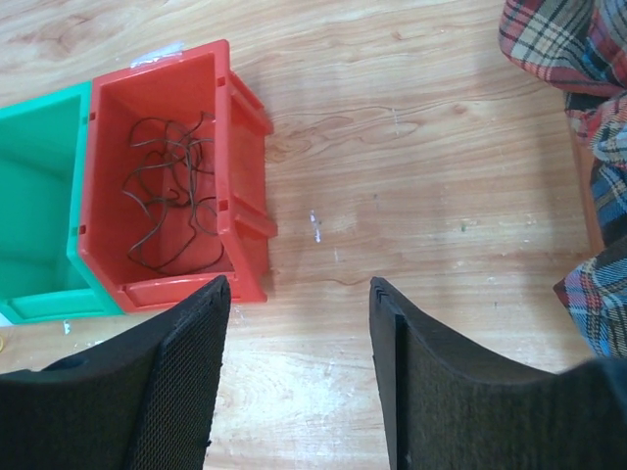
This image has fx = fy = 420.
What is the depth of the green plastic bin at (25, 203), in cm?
35.3
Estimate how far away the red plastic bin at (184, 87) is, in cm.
30.3
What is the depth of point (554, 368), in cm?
25.3
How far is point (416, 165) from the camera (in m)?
0.309
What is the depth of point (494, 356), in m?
0.081
